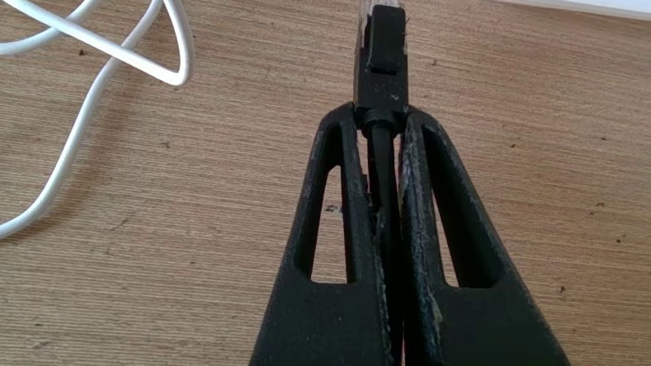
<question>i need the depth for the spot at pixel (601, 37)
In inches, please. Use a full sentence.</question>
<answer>The spot at pixel (601, 37) is at a depth of 7.6 inches.</answer>
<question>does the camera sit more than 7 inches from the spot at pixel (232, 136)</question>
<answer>no</answer>
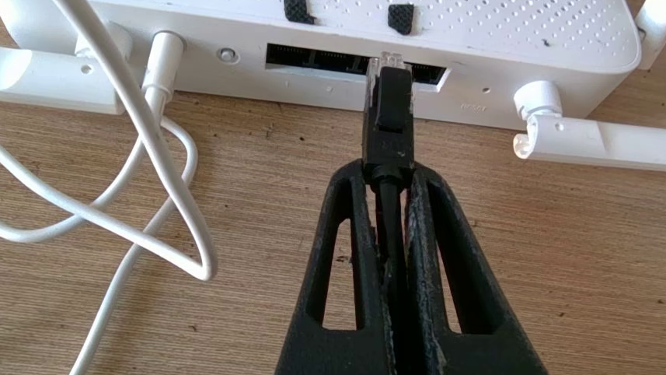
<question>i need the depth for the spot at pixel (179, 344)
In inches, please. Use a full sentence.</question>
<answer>The spot at pixel (179, 344) is at a depth of 4.9 inches.</answer>
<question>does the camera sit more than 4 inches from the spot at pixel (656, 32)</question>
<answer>yes</answer>
